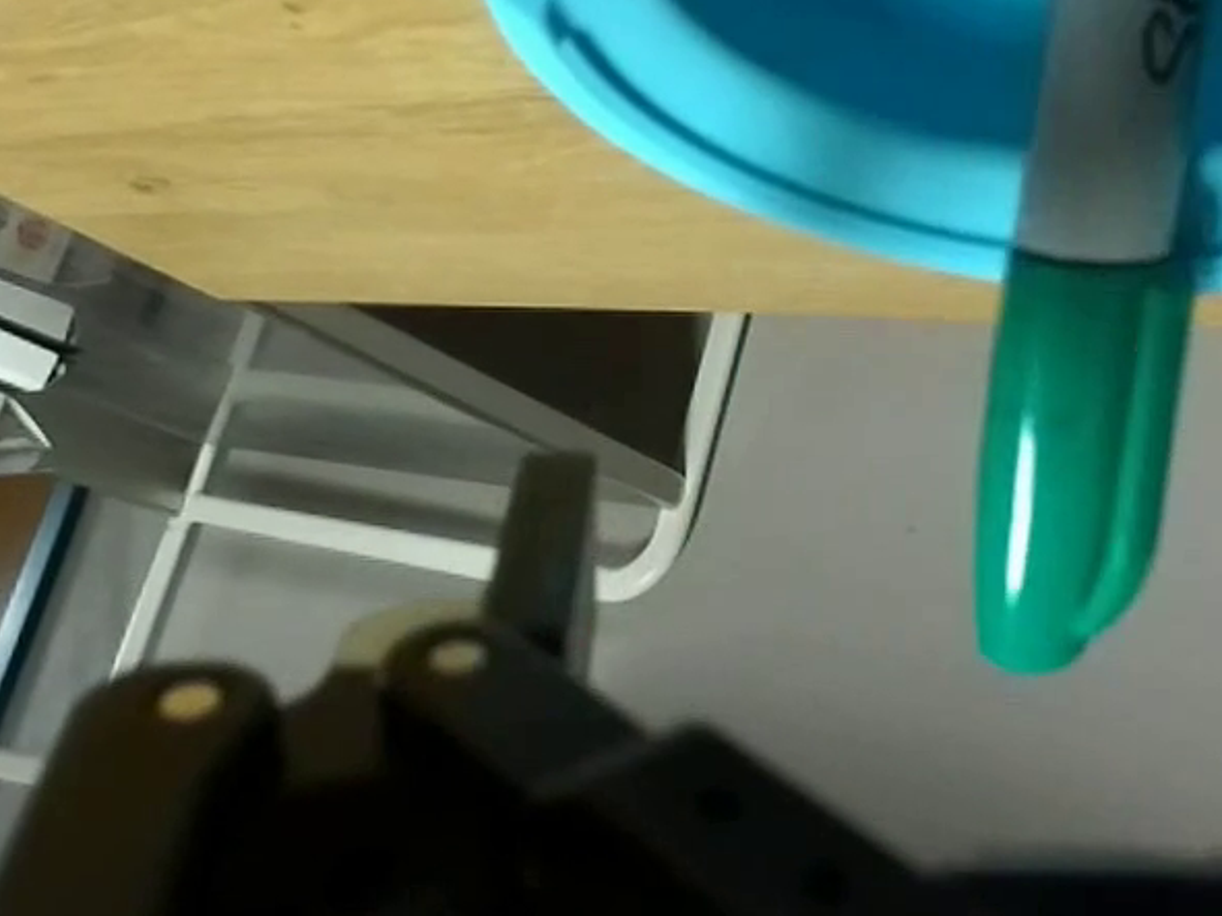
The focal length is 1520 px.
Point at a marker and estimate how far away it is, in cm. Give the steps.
Location: (1101, 288)
Edges: (1016, 243), (1191, 270)
Size in pixels = √((1191 − 1016)² + (270 − 243)²) = 177 px
Real size ≈ 1.9 cm
Depth = focal length × real size ÷ size in pixels = 1520 × 1.9 ÷ 177 = 16.3 cm
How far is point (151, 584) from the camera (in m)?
1.224
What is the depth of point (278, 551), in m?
1.164
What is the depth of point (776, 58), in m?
0.174
